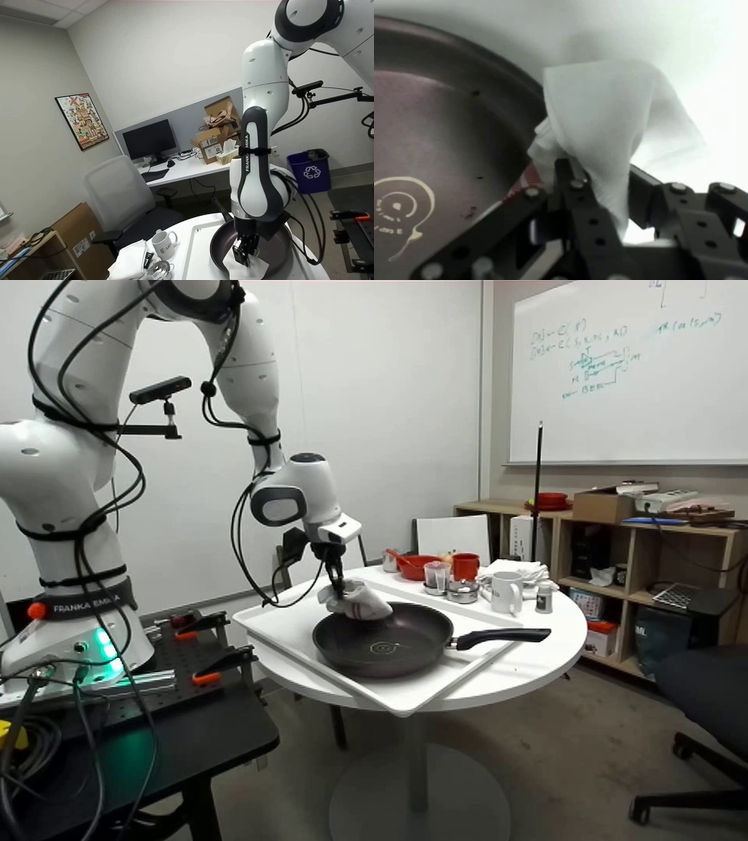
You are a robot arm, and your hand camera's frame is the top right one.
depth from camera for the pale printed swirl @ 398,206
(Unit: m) 0.244 m
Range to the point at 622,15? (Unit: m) 0.236 m
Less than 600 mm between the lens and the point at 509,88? Yep
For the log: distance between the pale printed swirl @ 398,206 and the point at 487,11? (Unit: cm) 16.9 cm
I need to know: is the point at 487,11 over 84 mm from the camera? Yep
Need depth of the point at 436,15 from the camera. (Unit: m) 0.195 m
